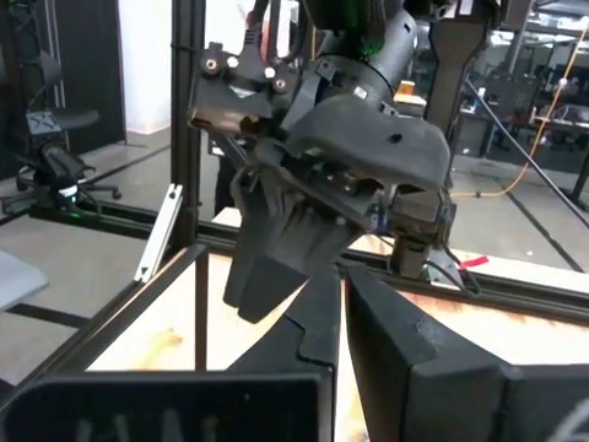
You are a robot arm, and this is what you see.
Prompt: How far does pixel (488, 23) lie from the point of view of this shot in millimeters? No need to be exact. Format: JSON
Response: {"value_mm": 439}

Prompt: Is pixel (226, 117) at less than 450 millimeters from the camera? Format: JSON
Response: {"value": true}

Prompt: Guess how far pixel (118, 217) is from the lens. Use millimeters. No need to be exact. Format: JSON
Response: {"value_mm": 707}

